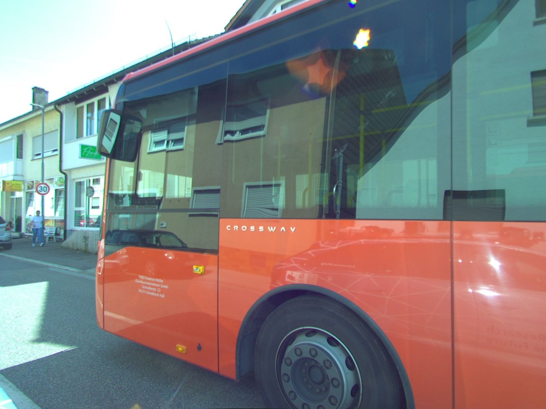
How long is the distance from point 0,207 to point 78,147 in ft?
41.8

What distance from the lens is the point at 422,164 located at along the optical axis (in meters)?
1.86

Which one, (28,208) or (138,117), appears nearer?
(138,117)

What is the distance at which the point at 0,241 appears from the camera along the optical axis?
13.0 metres

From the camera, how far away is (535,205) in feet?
5.06

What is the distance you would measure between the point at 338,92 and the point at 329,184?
52cm

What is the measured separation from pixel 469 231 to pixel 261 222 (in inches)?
47.3

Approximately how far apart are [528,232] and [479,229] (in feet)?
0.56

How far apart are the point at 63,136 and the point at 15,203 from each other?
8322mm

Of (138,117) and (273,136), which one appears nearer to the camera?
(273,136)

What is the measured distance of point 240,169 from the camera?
101 inches

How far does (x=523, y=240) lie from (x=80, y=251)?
14141mm

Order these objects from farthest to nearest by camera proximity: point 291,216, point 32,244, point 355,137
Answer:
point 32,244 > point 291,216 > point 355,137

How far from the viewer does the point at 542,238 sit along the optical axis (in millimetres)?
1547

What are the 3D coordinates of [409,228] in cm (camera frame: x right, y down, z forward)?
(68, 12, 177)

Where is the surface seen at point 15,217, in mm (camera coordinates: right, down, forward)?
(-16312, 794, 20417)

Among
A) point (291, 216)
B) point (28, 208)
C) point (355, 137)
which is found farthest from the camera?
point (28, 208)

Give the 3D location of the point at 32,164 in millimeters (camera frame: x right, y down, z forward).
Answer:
(-13385, -2194, 18018)

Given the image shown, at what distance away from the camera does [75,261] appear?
10855 millimetres

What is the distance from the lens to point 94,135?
14.7 m

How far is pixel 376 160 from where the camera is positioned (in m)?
1.86

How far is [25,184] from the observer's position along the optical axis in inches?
732

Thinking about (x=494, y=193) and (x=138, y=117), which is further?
(x=138, y=117)
